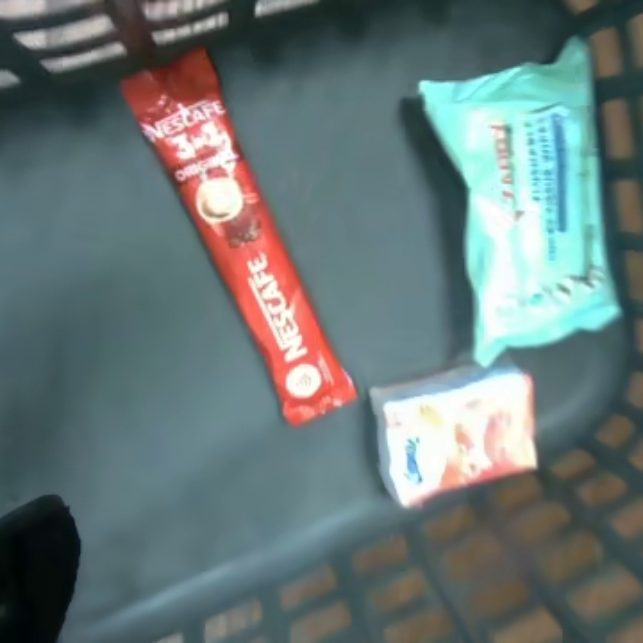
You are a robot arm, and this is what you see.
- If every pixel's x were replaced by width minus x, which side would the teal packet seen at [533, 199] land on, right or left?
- left
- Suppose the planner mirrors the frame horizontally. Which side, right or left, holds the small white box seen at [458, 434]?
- left
